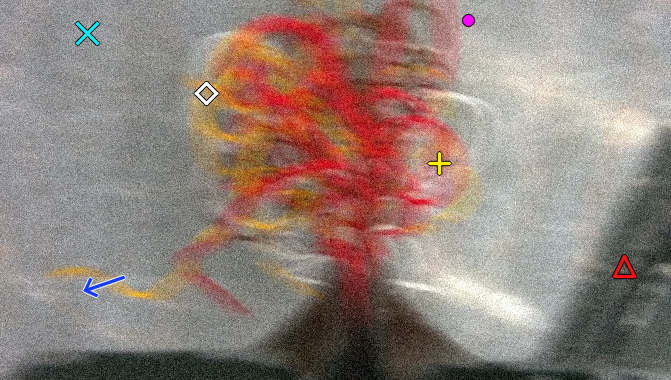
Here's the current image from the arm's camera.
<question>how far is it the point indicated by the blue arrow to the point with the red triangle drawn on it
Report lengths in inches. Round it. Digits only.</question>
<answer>11</answer>
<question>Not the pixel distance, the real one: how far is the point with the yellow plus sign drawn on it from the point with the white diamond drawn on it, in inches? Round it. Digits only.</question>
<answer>4</answer>
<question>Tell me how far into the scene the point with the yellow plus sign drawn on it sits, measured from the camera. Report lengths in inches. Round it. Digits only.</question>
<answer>8</answer>
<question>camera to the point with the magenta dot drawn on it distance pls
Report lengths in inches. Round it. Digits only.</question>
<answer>8</answer>
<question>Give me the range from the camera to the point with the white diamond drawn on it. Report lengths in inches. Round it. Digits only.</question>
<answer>9</answer>
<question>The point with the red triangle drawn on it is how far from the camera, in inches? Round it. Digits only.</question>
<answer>8</answer>
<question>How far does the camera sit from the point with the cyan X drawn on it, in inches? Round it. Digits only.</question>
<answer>9</answer>
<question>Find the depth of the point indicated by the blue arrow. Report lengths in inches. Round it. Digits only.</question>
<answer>9</answer>
